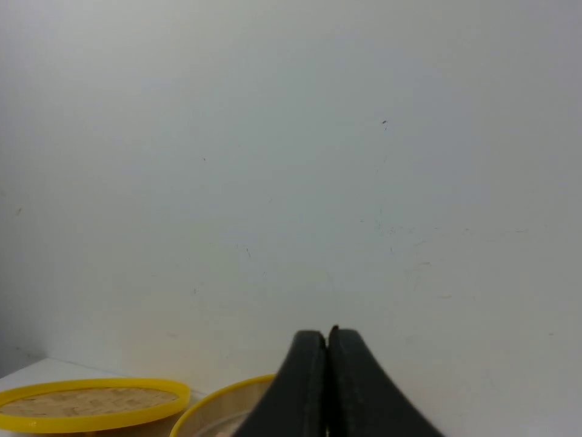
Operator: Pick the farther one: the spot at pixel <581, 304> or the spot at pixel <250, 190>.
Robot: the spot at pixel <250, 190>
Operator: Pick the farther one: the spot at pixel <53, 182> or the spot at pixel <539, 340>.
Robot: the spot at pixel <53, 182>
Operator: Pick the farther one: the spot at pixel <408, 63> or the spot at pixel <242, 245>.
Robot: the spot at pixel <242, 245>
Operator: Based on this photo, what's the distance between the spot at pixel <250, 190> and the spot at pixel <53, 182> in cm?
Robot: 37.0 centimeters
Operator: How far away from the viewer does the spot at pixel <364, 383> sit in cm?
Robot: 9.0 centimeters
